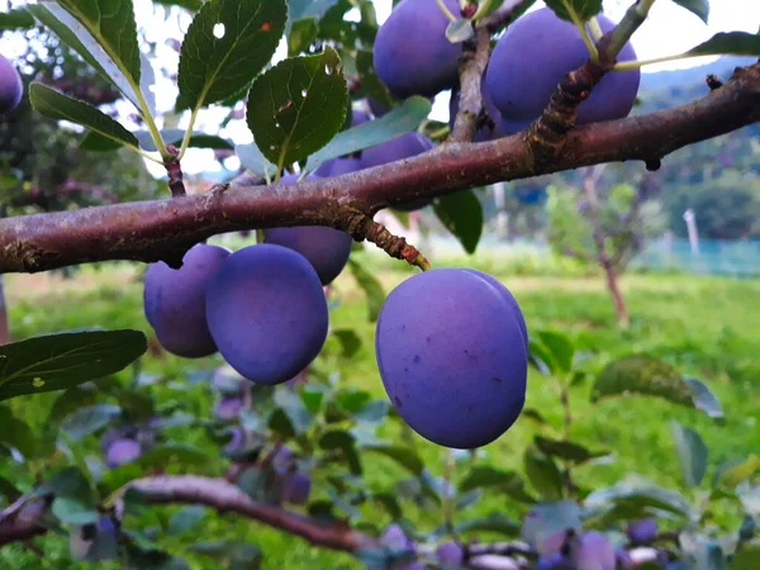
Prompt: Camera-to-green leaf at pixel (x=374, y=132) range?
Response: about 26.7 centimetres

Prompt: Camera-to-dark purple plum at pixel (x=452, y=357) range?
Response: about 22.9 centimetres

Prompt: Camera-to-spot at (x=422, y=179) range?
Response: about 23.1 centimetres

Prompt: Camera-to-spot at (x=53, y=346) range?
Response: about 21.9 centimetres

Prompt: Camera-to-spot at (x=342, y=194) range?
Response: about 22.8 centimetres

Prompt: Camera-to-spot at (x=492, y=170) range?
Response: about 23.2 centimetres

